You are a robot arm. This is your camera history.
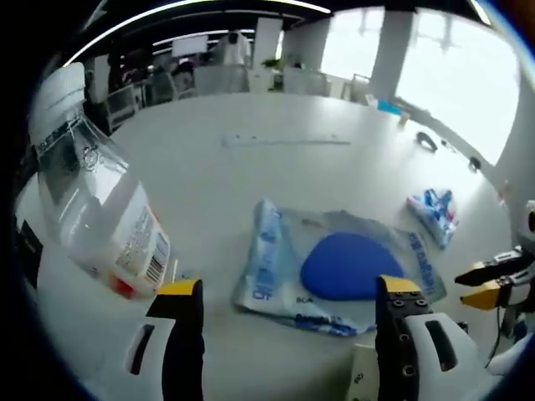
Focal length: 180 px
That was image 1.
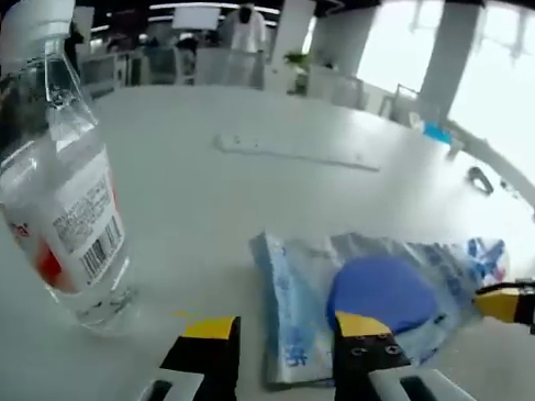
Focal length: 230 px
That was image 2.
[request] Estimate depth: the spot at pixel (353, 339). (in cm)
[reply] 8.0
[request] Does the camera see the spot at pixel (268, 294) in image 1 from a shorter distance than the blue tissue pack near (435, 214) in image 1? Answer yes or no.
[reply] yes
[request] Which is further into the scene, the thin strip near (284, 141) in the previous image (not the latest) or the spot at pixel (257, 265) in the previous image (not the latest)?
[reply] thin strip near (284, 141) in the previous image (not the latest)
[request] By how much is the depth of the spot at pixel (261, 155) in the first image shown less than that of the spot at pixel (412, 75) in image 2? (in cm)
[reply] 212.3
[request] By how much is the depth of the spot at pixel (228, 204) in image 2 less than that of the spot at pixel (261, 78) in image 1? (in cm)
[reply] 218.3
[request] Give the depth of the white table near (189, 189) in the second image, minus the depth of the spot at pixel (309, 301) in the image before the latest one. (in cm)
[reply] 12.0
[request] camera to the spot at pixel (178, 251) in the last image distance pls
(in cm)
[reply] 18.1
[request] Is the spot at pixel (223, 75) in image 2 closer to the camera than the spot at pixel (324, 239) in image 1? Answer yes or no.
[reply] no
